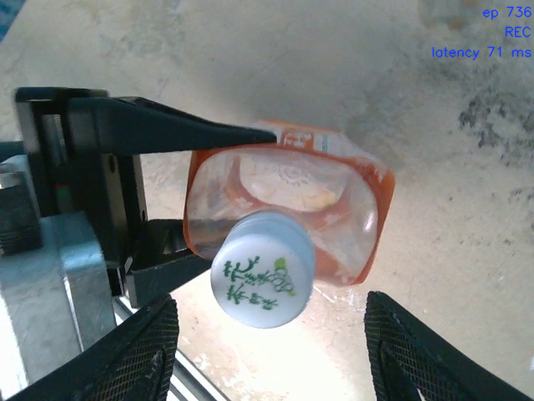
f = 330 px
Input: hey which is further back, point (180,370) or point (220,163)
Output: Point (180,370)
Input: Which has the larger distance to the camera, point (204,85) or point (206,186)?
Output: Point (204,85)
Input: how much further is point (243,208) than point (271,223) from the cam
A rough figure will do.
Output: About 2 inches
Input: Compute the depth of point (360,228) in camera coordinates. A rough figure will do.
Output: About 5 inches
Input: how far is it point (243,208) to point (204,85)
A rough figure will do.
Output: About 11 inches
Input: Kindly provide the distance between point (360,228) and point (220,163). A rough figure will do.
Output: About 3 inches
